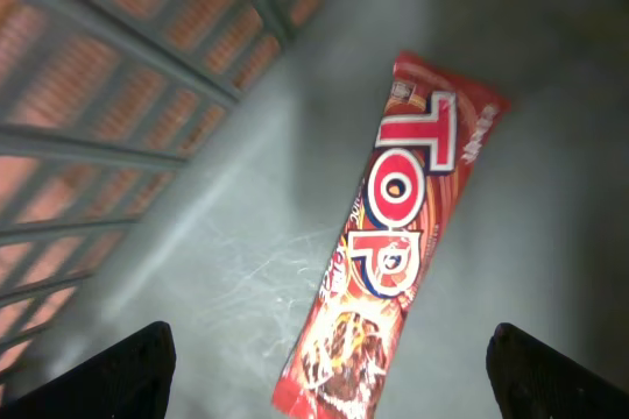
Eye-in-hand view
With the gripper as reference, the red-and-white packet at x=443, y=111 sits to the right.
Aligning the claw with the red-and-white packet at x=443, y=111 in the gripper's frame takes 5.1 centimeters right and 3.9 centimeters up.
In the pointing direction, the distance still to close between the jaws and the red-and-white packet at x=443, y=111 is 9.5 centimeters.
